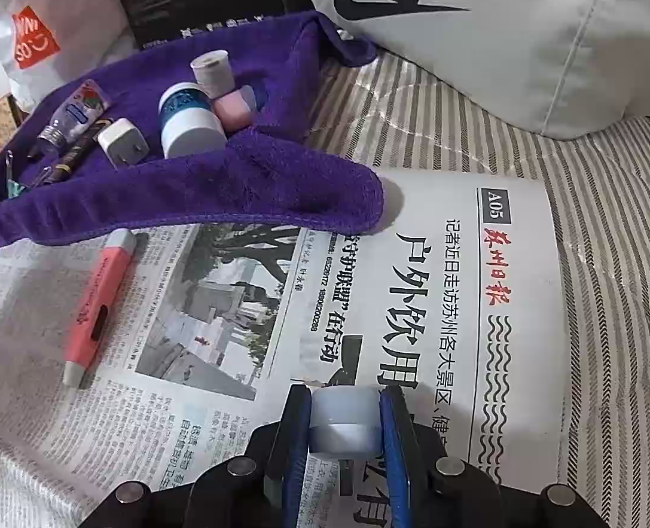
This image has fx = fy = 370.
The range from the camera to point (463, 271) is 0.141 m.
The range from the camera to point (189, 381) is 0.137 m.
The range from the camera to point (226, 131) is 0.215 m.
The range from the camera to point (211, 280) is 0.163 m.
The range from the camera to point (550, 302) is 0.125 m.
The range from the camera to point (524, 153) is 0.188 m.
